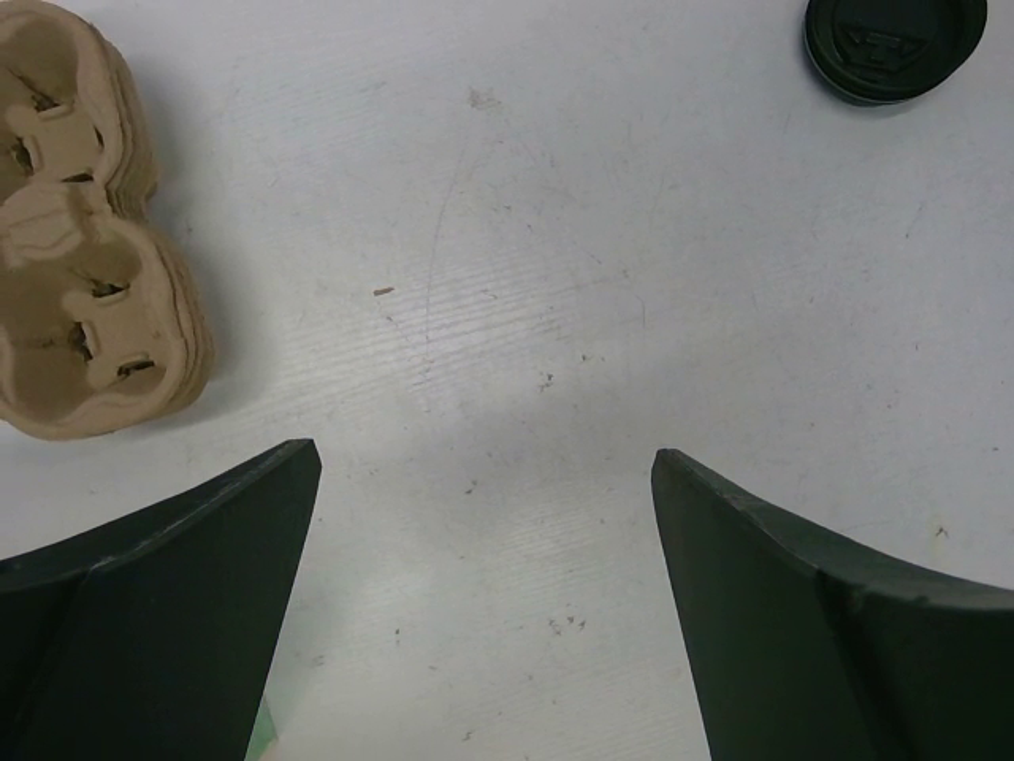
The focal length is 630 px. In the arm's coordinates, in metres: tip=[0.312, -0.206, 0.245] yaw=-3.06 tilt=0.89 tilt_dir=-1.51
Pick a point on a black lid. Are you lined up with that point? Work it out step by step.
Black lid: at (881, 51)
Spot straight below the gripper: (490, 418)
Gap right in the image ≈ 0.221 m
Gap up in the image ≈ 0.214 m
Image right, in the arm's axes = (cos(yaw), sin(yaw)) = (cos(-3.06), sin(-3.06)) = (-0.997, -0.082)
Image up, in the arm's axes = (-sin(yaw), cos(yaw)) = (0.082, -0.997)
Move = gap right · image right + gap up · image up = 0.221 · (-0.997, -0.082) + 0.214 · (0.082, -0.997) = (-0.203, -0.231) m
New position = tip + move = (0.312, -0.206) + (-0.203, -0.231) = (0.109, -0.437) m
Distance to move = √((-0.203)² + (-0.231)²) = 0.308 m
Lined up (within 0.02 m)? 0.308 ≥ 0.02, so no
